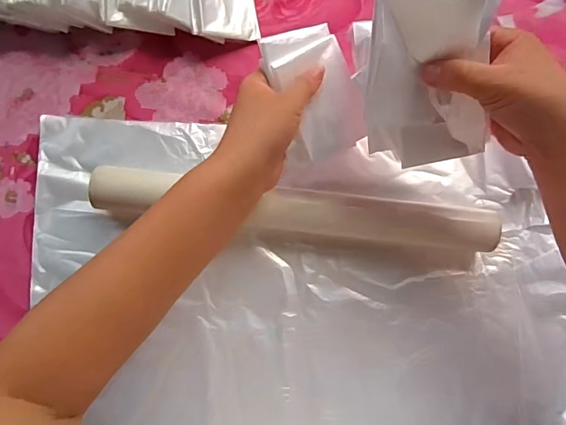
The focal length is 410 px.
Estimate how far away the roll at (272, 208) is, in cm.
36.9
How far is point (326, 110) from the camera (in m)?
0.326
